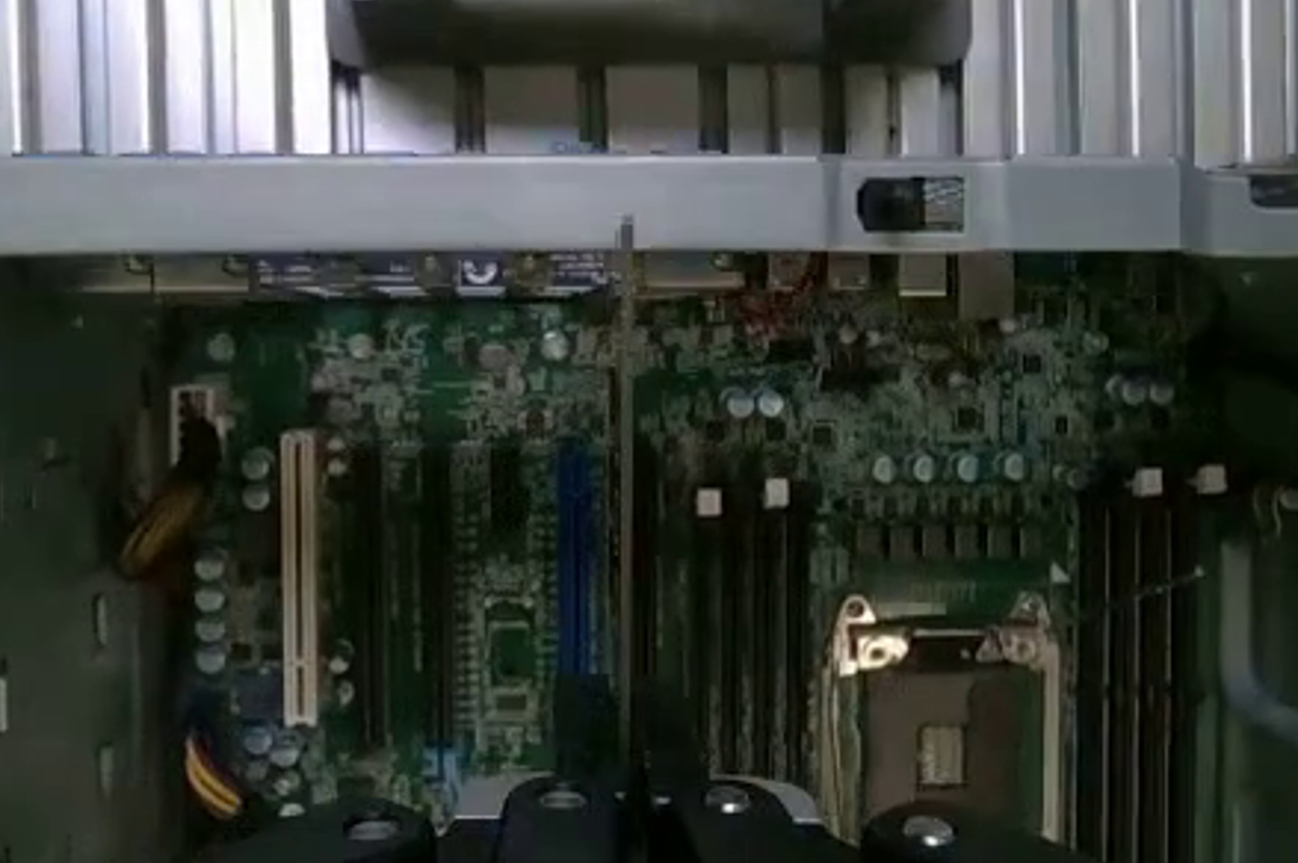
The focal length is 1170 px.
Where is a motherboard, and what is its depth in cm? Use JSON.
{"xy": [870, 444], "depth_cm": 36.1}
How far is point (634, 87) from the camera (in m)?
0.375
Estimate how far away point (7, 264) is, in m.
0.234
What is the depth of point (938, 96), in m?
0.382
